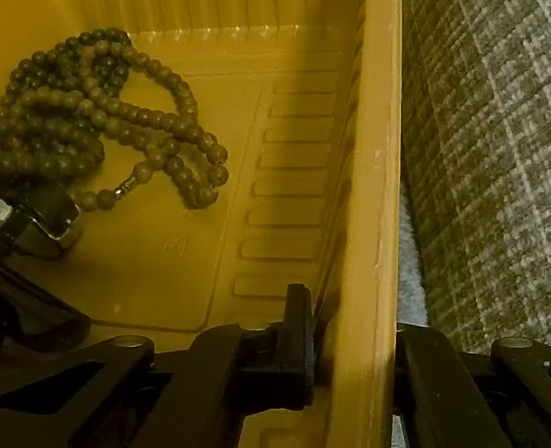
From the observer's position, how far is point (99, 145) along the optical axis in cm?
24.8

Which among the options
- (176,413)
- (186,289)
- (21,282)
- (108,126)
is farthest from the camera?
(108,126)

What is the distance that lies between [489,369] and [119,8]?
0.935 ft

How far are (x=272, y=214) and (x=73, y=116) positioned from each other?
106 millimetres

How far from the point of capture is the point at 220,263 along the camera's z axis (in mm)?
216

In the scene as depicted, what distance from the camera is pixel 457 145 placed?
0.681 feet

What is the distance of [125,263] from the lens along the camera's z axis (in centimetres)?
22.0

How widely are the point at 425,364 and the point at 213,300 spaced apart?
13.2cm

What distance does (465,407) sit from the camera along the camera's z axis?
6.9cm

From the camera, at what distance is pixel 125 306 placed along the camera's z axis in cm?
20.9

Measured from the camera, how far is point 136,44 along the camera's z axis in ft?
0.98

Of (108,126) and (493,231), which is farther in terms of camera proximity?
(108,126)

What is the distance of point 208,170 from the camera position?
238 millimetres

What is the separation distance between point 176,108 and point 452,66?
0.13 meters

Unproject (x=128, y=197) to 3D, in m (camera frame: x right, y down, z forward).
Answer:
(-0.063, -0.011, 0.238)

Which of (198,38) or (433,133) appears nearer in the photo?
(433,133)

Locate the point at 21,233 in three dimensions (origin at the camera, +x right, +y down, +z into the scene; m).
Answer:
(-0.097, 0.006, 0.204)

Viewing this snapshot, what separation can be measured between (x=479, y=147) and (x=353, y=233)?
10.3cm

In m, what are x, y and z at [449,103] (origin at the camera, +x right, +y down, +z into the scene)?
(0.069, -0.048, 0.216)

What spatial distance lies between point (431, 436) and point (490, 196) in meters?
0.14

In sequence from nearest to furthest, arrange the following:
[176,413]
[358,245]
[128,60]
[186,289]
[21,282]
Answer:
[176,413]
[358,245]
[21,282]
[186,289]
[128,60]

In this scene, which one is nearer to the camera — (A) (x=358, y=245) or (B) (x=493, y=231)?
(A) (x=358, y=245)

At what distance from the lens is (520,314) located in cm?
17.0
